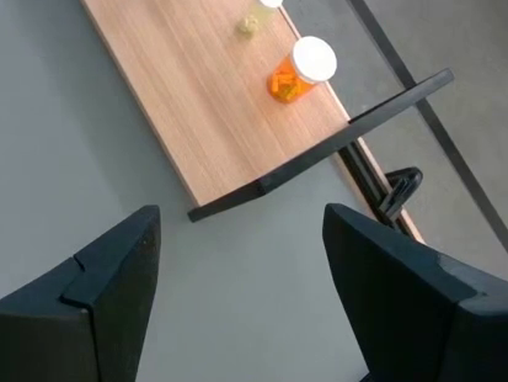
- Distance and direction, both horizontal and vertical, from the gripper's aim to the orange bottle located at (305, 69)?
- right 0.073 m, up 0.004 m
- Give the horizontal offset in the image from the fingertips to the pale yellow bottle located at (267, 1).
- right 0.041 m
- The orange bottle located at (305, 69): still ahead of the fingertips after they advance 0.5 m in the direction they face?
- no
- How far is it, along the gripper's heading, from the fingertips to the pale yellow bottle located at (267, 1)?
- 0.306 m
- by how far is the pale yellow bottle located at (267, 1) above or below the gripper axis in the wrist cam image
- up 0.061 m
